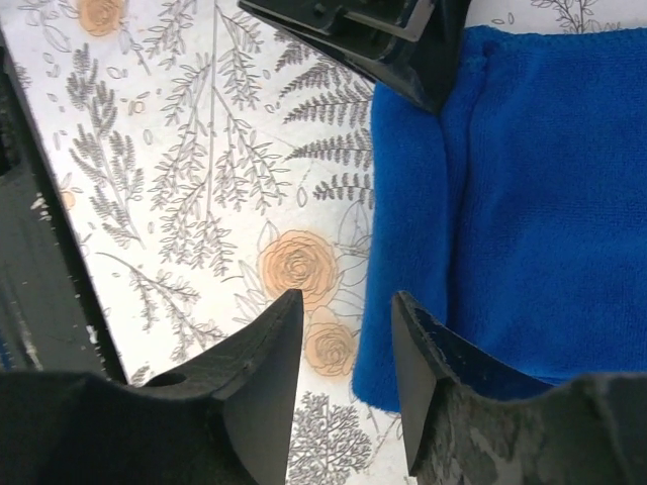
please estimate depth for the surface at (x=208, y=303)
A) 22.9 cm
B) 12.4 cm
A)
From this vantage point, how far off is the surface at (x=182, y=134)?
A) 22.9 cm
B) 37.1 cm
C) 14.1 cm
A)
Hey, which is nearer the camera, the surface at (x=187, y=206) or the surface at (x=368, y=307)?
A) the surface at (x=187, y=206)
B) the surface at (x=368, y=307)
B)
